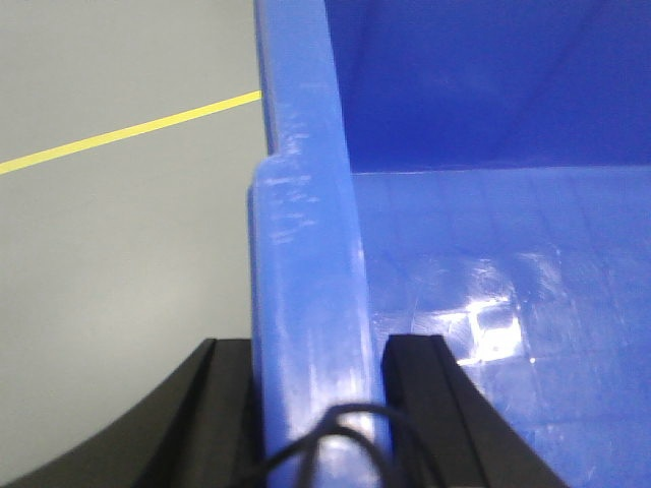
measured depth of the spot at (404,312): 11 inches.
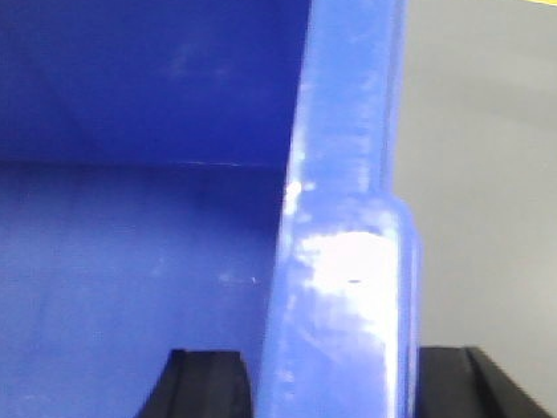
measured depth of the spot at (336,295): 4 inches.
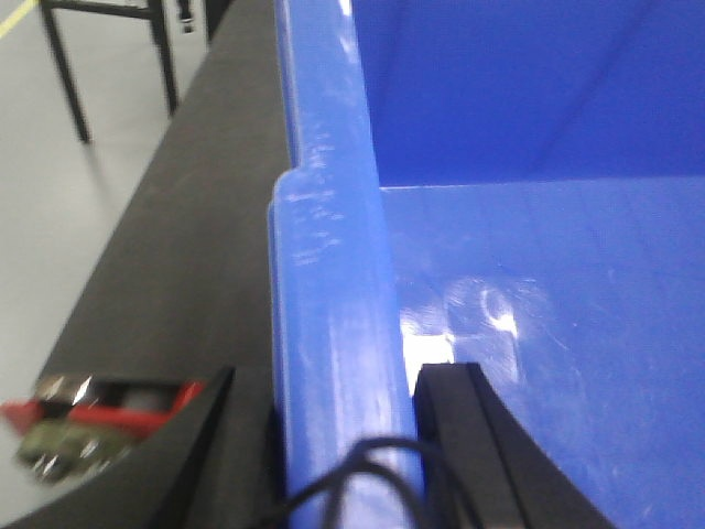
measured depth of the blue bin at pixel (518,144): 12 inches.
